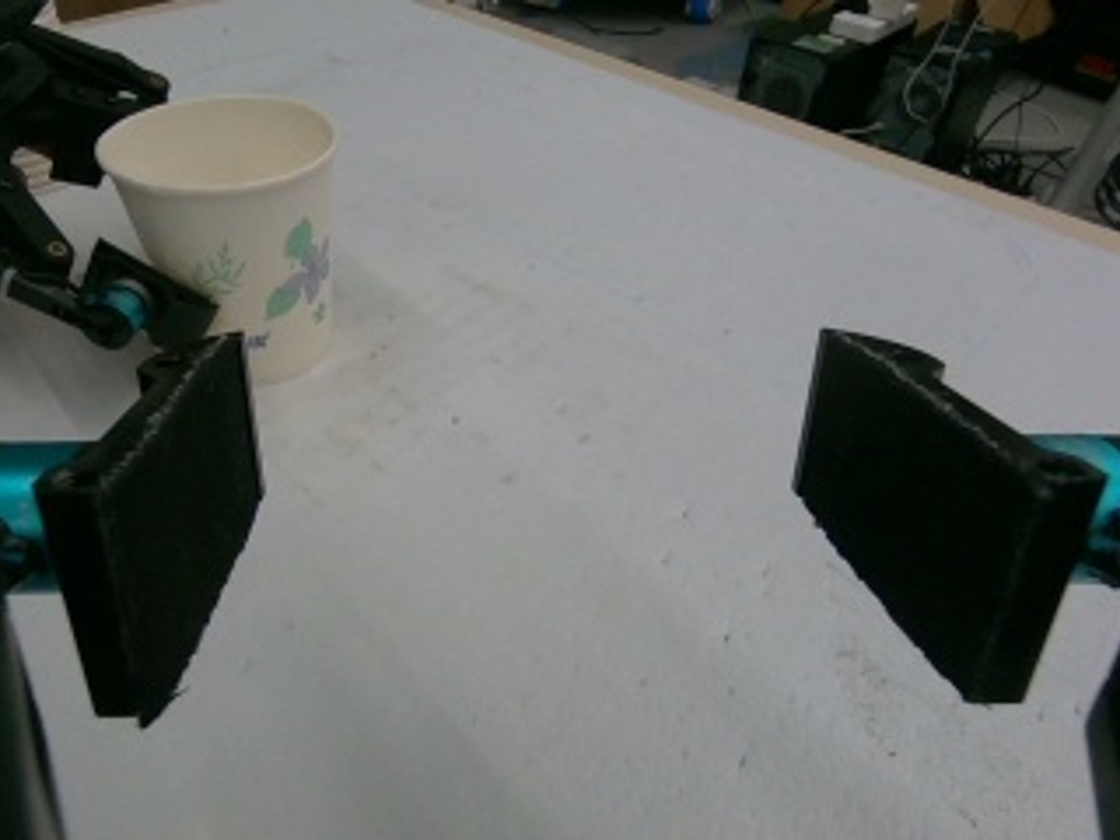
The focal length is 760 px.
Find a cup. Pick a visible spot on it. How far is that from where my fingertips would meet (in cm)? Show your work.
Where the fingertips would meet: pixel (528, 463), depth ≈ 11.2 cm
Cup: pixel (236, 225), depth ≈ 22.1 cm
Ahead = object depth - fingertip depth = 22.1 - 11.2 = 10.9 cm
Right of the fingertips ≈ -7.6 cm
Down from the fingertips ≈ -6.3 cm
Distance = sqrt(ahead^2 + right^2 + down^2) = sqrt(10.9^2 + (-7.6)^2 + (-6.3)^2) = 14.7 cm
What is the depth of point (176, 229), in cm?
22.2
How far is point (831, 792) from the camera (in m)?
0.176
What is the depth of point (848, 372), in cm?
9.9
